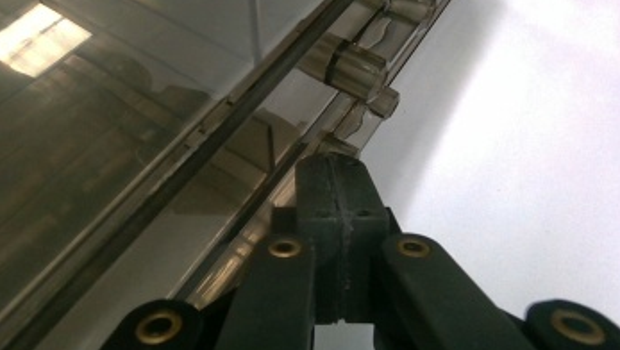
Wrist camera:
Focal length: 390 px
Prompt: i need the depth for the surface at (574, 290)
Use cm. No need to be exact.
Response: Its depth is about 12 cm.

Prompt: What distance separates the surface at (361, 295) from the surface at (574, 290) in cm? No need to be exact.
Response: About 8 cm apart.

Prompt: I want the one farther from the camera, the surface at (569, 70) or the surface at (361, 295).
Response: The surface at (569, 70) is further.

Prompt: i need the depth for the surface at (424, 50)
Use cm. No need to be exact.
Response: Depth: 16 cm.

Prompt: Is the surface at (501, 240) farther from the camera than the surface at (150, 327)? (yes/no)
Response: yes

